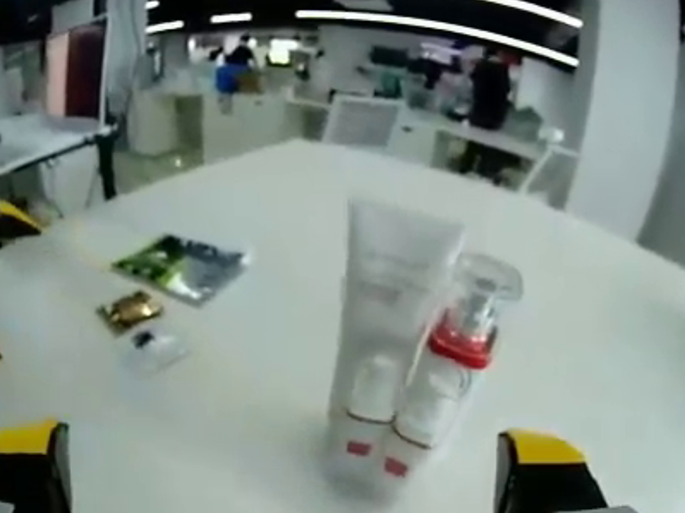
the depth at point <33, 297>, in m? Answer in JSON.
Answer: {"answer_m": 0.326}
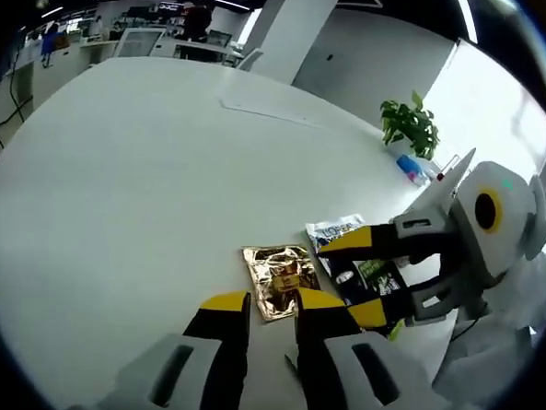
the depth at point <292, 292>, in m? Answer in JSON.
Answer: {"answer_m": 0.146}
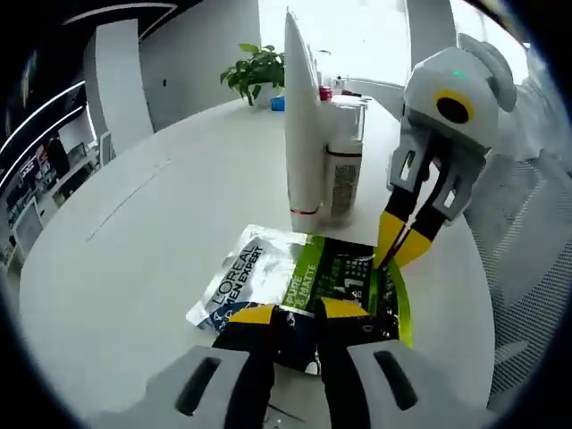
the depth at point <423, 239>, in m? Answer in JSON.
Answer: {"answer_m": 0.120}
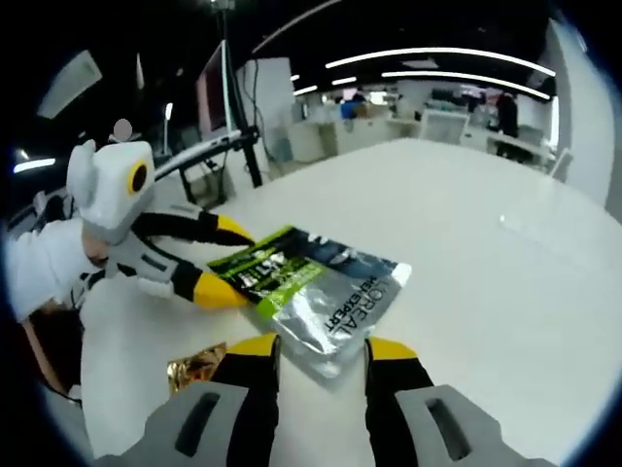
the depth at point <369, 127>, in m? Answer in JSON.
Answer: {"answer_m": 2.083}
